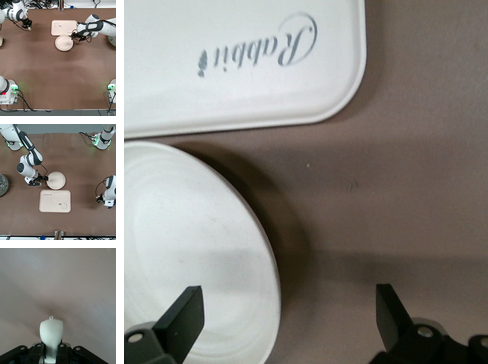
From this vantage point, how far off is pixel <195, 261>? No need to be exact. 23 cm
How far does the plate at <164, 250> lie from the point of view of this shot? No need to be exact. 24 cm
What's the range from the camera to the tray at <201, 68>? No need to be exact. 20 cm
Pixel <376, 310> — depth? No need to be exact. 14 cm
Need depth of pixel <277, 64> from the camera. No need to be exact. 18 cm
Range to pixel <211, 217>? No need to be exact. 22 cm
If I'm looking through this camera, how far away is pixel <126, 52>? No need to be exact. 22 cm
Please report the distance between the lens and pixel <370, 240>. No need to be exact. 18 cm
